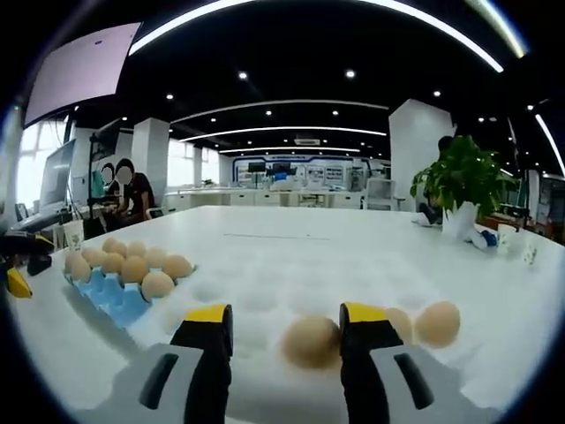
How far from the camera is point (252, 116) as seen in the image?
443.3 centimetres

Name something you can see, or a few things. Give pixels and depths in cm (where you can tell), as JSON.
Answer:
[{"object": "blue egg tray", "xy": [110, 296]}, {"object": "plant", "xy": [463, 181]}, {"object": "brown egg", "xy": [309, 342]}, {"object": "white dimpled tray", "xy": [265, 287], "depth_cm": 20.1}]

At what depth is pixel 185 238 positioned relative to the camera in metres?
0.454

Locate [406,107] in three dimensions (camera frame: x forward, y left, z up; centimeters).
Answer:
(248.5, -227.3, 210.1)

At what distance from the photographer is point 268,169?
5.471m

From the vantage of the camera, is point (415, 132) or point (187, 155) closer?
point (415, 132)

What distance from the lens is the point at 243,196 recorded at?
9.219 ft

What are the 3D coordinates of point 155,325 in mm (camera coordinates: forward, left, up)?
(107, 107, -88)

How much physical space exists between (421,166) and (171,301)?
11.591ft

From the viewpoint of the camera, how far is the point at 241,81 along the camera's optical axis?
275.7 cm

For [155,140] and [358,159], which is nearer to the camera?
[155,140]

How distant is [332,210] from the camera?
0.946 metres

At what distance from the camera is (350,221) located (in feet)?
2.294

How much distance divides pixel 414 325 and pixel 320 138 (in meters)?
5.948

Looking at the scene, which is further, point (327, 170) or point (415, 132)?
point (327, 170)

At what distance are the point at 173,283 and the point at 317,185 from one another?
3.395 m

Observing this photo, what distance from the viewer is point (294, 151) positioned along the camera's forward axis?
5484mm

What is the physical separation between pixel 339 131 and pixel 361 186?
8.876 ft
